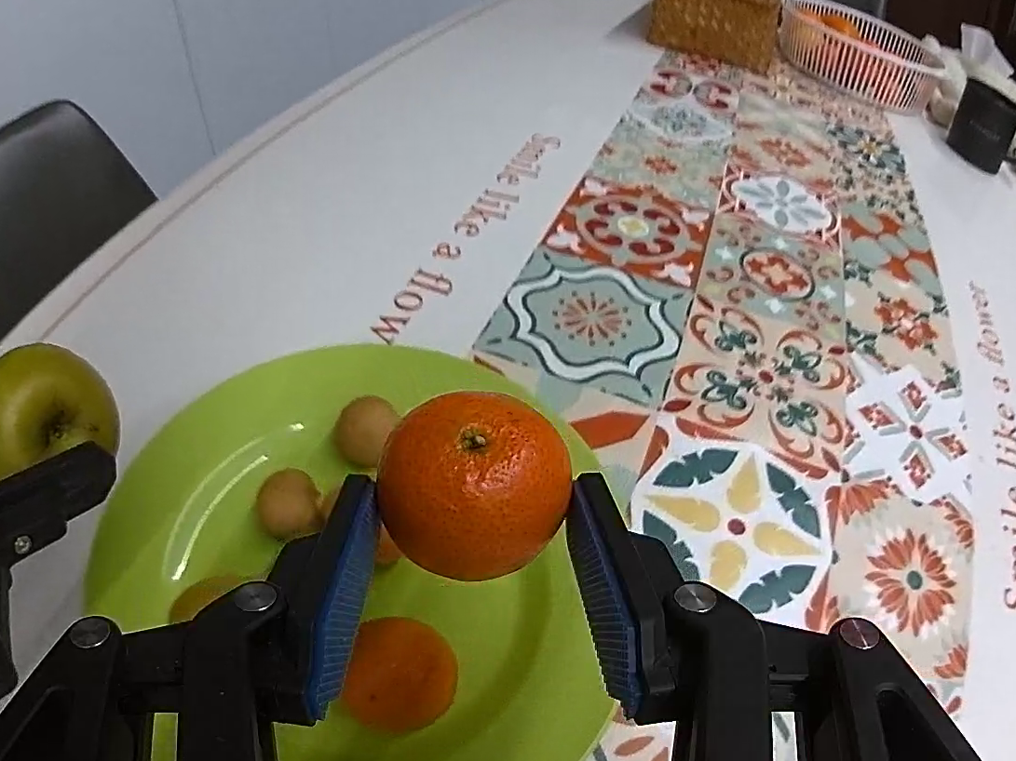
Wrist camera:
[request] Would the apple have to move rightward in the image to sit directly above or below the large orange at pixel x=475, y=486?
[reply] yes
[request] If the image were spun half a turn in its own plane, would the apple lie to the right or left of the large orange at pixel x=475, y=486?
[reply] right
